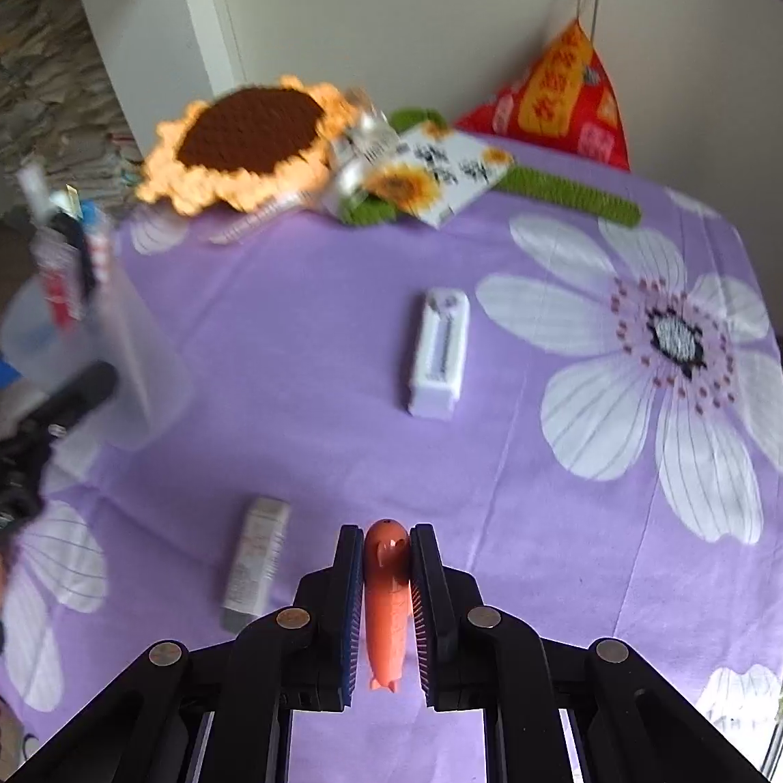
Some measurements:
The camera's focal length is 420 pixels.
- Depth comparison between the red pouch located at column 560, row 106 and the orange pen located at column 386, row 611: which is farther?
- the red pouch
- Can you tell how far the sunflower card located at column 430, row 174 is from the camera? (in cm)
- approximately 26.2 centimetres
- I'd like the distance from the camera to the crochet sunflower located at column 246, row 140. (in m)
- approximately 0.254 metres
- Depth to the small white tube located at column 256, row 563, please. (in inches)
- approximately 6.8 inches
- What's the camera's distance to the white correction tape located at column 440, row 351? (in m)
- approximately 0.210 metres
